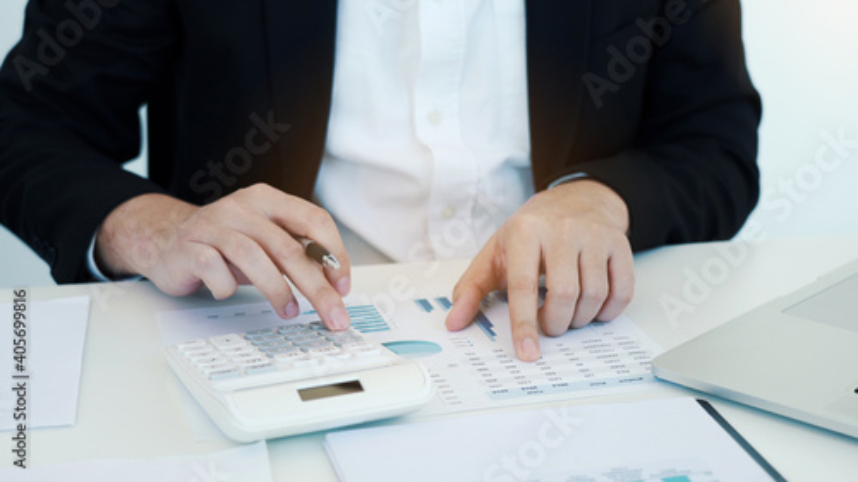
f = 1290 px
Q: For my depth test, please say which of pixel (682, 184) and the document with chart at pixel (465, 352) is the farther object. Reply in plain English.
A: Of pixel (682, 184) and the document with chart at pixel (465, 352), the camera is farther from pixel (682, 184).
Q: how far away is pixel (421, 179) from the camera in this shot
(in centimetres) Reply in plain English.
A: Pixel (421, 179) is at a depth of 116.0cm.
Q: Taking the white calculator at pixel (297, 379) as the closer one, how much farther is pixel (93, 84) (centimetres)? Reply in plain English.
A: The additional distance from the camera to pixel (93, 84), beyond the white calculator at pixel (297, 379), is 37.7cm.
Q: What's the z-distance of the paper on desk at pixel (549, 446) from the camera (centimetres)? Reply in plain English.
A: The paper on desk at pixel (549, 446) is at a depth of 71.5cm.
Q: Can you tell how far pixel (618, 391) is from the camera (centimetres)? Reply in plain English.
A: As far as I can tell, pixel (618, 391) is 78.8cm from the camera.
